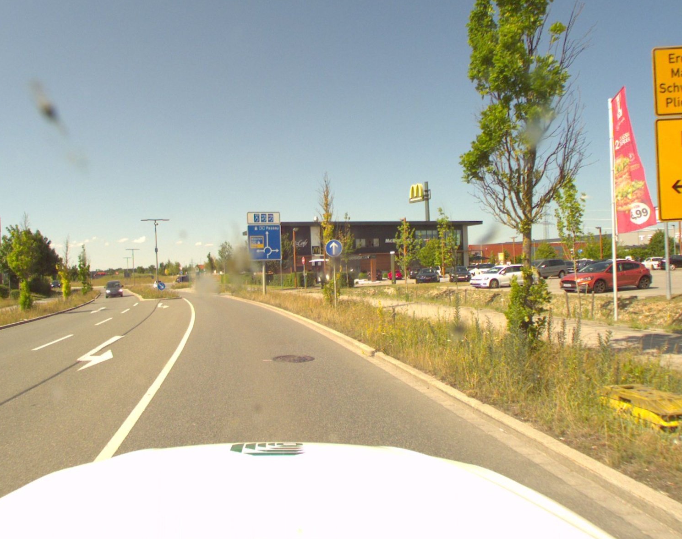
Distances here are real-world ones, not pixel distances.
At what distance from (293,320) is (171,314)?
6.52 m

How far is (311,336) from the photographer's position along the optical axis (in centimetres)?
1104

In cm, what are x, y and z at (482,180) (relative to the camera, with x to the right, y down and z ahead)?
(197, -128, 699)

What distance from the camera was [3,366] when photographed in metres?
7.35

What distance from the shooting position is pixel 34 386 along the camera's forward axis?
226 inches

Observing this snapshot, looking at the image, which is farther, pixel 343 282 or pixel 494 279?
pixel 343 282

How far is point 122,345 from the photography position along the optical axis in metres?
9.70

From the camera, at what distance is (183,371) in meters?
6.89

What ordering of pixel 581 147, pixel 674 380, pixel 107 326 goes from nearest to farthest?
pixel 674 380, pixel 581 147, pixel 107 326

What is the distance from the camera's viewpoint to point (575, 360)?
259 inches

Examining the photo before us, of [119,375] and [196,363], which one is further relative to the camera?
[196,363]

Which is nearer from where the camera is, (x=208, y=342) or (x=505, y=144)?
(x=505, y=144)

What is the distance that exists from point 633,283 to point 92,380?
84.8 feet

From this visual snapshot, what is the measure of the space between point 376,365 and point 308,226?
6548 cm

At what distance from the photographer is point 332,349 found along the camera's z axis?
9272 millimetres

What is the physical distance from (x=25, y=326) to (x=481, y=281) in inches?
1041

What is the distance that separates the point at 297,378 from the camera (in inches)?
264

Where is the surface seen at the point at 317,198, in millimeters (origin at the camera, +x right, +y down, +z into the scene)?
(-1051, -2738, 17631)

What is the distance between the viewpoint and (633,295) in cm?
2135

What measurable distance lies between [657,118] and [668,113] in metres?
0.09

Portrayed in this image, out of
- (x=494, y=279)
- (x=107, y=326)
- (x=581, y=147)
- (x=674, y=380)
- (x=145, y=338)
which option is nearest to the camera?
(x=674, y=380)

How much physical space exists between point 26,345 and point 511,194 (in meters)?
11.3

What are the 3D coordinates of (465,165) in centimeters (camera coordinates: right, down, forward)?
(168, -146, 674)
